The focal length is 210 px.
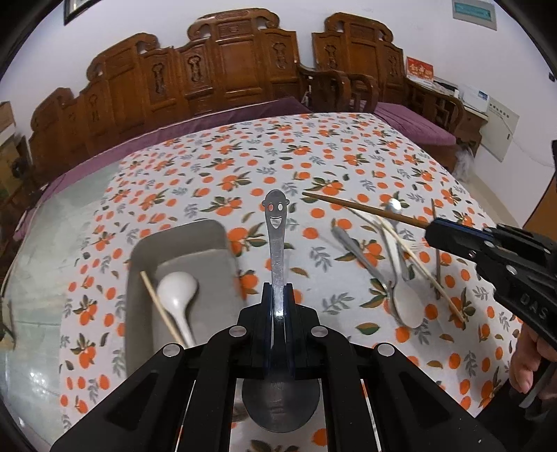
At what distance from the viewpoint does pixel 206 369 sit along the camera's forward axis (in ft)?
0.190

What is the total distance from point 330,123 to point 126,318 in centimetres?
63.4

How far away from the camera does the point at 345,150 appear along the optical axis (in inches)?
16.97

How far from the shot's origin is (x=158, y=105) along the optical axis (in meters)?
0.917

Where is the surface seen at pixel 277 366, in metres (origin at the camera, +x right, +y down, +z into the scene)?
(0.000, 0.071, 0.101)

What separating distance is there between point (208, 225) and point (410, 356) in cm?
27.3

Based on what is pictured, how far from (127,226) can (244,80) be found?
1.071 metres

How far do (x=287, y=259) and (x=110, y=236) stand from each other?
0.322 metres

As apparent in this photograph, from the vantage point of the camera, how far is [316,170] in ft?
1.255

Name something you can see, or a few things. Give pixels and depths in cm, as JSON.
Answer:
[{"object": "grey tray", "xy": [180, 243], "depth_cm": 25.0}, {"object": "smiley-face handle", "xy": [274, 223], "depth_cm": 15.8}, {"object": "light chopstick", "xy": [160, 306], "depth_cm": 20.2}, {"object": "orange-patterned cloth", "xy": [243, 167], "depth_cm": 40.0}, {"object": "white ceramic spoon", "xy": [175, 292], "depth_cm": 21.1}]

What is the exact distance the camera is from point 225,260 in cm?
26.2

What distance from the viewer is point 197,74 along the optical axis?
34.56 inches

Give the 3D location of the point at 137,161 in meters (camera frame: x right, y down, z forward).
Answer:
(-0.400, -0.215, 0.486)

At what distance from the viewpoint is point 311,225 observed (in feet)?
0.970

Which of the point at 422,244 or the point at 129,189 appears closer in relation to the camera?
the point at 422,244

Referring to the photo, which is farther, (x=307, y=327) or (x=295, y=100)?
(x=295, y=100)

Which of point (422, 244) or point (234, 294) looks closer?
point (234, 294)

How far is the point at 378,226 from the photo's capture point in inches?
11.37
